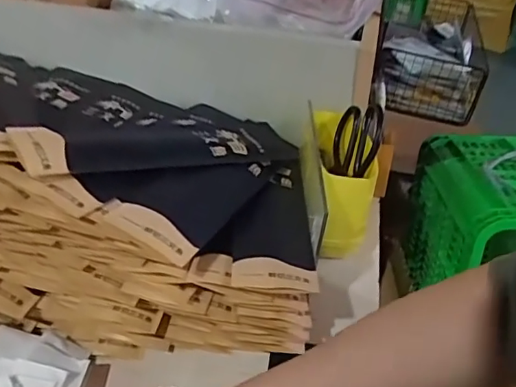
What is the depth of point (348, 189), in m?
0.586
